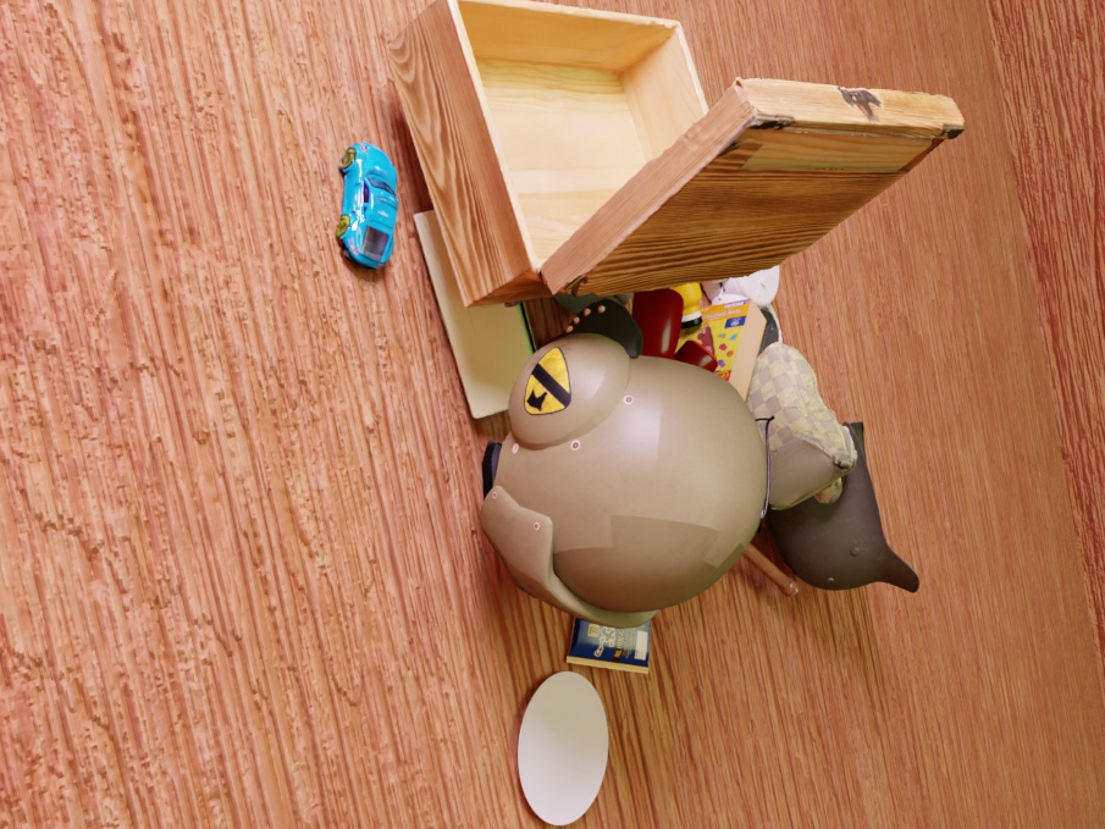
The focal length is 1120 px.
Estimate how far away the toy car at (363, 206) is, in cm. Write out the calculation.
Edge pixels: (371, 143), (363, 267)
True span ≈ 10.0 cm
Apparent span = √((371 - 363)² + (267 - 143)²) = 124 px
Distance = focal length · true span / apparent span = 1120 · 10.0 / 124 = 90.3 cm
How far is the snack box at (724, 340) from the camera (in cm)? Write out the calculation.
Edge pixels: (680, 336), (747, 396)
True span ≈ 10.3 cm
Apparent span = √((747 - 680)² + (396 - 336)²) = 90 px
Distance = focal length · true span / apparent span = 1120 · 10.3 / 90 = 128.2 cm
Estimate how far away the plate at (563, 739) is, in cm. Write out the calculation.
Edge pixels: (562, 671), (562, 825)
True span ≈ 14.3 cm
Apparent span = 825 - 671 = 154 px
Distance = focal length · true span / apparent span = 1120 · 14.3 / 154 = 104.0 cm
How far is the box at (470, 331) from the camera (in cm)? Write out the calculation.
Edge pixels: (431, 211), (492, 415)
True span ≈ 19.2 cm
Apparent span = √((492 - 431)² + (415 - 211)²) = 213 px
Distance = focal length · true span / apparent span = 1120 · 19.2 / 213 = 101.0 cm
